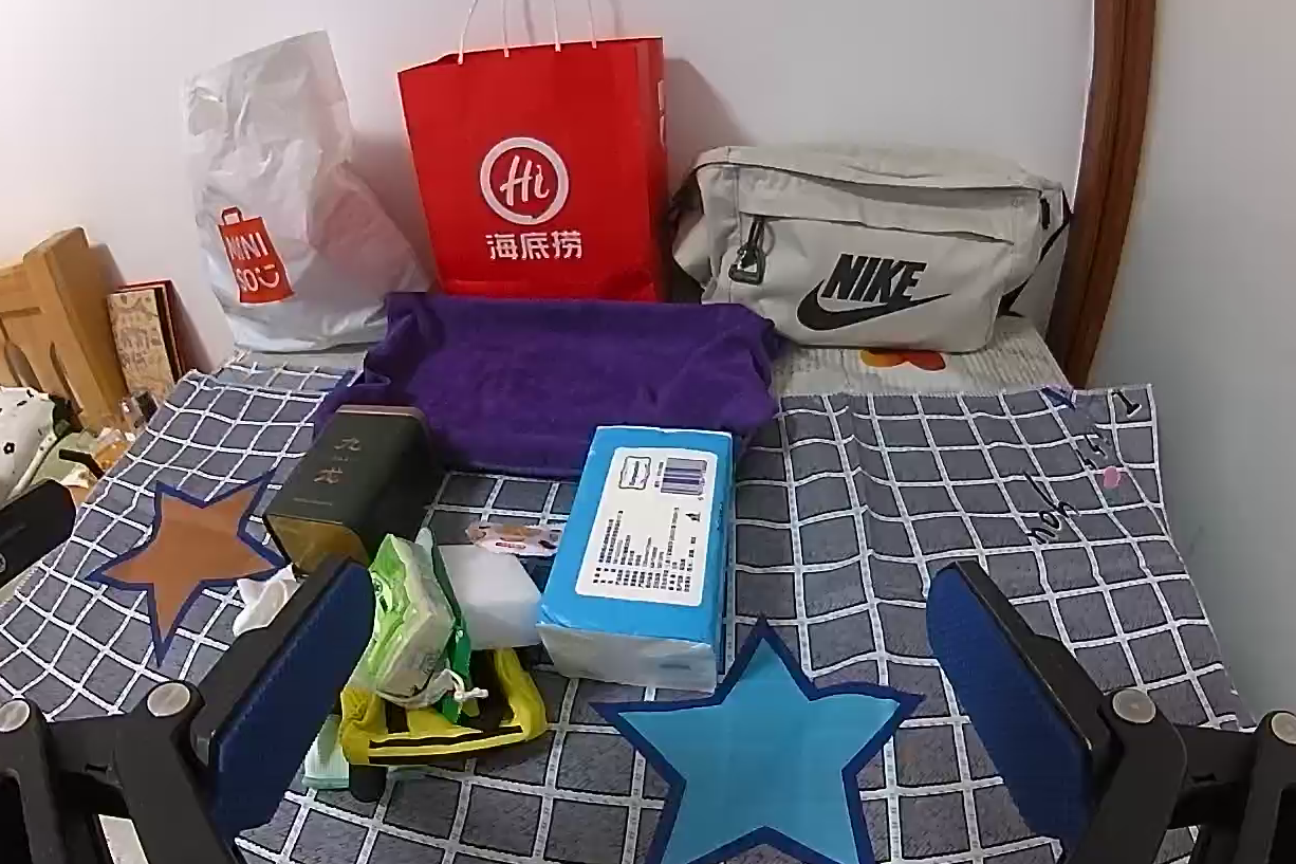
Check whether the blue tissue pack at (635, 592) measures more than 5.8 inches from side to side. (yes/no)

No.

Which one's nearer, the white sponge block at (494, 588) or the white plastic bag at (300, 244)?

The white sponge block sits closer.

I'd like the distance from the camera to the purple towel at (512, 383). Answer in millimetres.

It's 573 millimetres away.

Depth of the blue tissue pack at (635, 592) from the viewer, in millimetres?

I'd say 315 millimetres.

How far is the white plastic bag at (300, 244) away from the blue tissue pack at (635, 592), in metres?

About 0.453 metres, straight-line.

